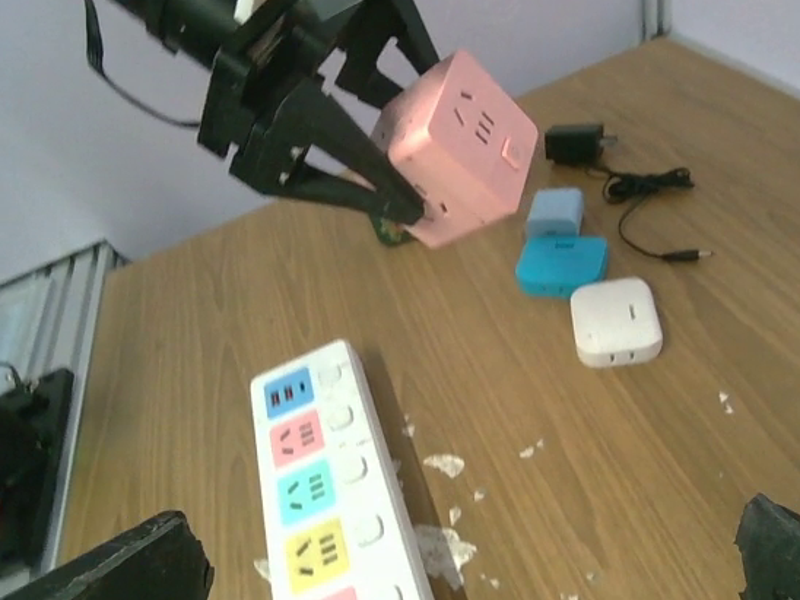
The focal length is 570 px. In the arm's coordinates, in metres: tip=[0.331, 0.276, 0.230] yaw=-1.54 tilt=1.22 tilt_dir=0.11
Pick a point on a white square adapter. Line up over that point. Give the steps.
White square adapter: at (615, 317)
Spot straight below the gripper: below the image
Offset right in the image ≈ 0.057 m
Offset up in the image ≈ 0.236 m
Image right, in the arm's axes = (cos(yaw), sin(yaw)) = (cos(-1.54), sin(-1.54)) = (0.031, -1.000)
Image up, in the arm's axes = (-sin(yaw), cos(yaw)) = (1.000, 0.031)
Move = offset right × image right + offset up × image up = 0.057 × (0.031, -1.000) + 0.236 × (1.000, 0.031) = (0.238, -0.050) m
Target = tip + move = (0.331, 0.276) + (0.238, -0.050) = (0.569, 0.226) m
Distance to move = √(0.238² + (-0.050)²) = 0.243 m
Lined up already (within 0.02 m)? 0.243 ≥ 0.02, so no
